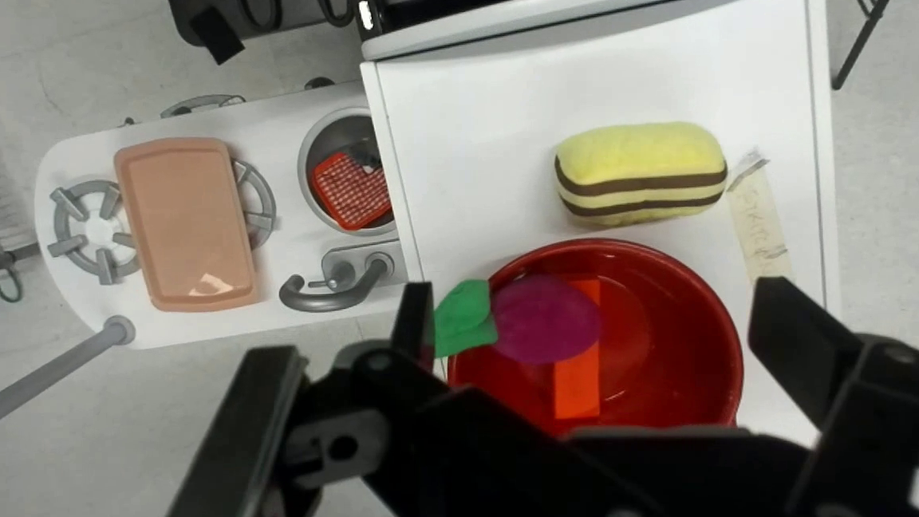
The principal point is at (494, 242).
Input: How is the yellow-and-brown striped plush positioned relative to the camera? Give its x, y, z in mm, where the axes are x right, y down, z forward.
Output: 76, -36, 290
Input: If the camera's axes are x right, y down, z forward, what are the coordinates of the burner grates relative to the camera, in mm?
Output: -504, 33, 770
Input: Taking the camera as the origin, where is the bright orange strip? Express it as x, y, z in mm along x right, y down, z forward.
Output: 53, 91, 353
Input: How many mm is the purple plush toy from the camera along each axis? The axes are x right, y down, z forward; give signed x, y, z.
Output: 28, 41, 299
